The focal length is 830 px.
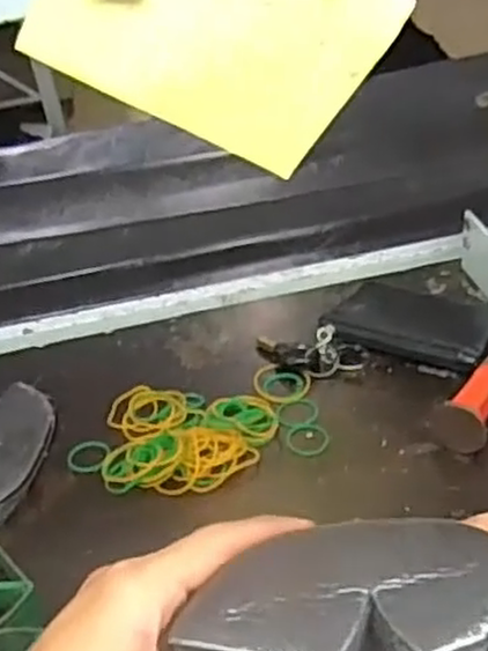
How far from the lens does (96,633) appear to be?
0.929 feet

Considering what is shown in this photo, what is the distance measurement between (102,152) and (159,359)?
1.361 meters

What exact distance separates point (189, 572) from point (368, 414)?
260 millimetres

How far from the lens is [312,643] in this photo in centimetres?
28.5

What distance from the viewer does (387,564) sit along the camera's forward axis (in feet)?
0.987

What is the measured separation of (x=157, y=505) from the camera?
49.4cm

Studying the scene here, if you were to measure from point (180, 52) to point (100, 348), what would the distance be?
0.740 ft

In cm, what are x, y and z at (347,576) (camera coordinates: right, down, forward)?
(3.8, 9.2, 29.9)

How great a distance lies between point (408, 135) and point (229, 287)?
40.17 inches

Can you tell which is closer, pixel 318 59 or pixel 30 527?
pixel 30 527

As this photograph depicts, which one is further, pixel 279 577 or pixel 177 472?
pixel 177 472

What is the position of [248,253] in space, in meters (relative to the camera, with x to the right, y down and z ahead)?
(0.006, -0.115, 1.362)

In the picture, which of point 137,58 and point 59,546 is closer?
point 59,546

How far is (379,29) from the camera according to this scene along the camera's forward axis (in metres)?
0.565

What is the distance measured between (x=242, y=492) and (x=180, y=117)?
25.7cm

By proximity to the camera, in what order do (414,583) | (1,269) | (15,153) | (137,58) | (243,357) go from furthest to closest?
(15,153) > (1,269) > (243,357) > (137,58) > (414,583)

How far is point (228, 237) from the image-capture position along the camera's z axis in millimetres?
1377

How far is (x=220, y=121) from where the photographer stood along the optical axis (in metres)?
0.582

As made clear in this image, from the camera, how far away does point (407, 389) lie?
1.827ft

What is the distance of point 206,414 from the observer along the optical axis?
554 mm

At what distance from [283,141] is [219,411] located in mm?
196

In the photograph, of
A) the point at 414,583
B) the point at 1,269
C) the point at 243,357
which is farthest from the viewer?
the point at 1,269

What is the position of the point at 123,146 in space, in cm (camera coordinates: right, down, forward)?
(-27.2, -40.0, 189.3)
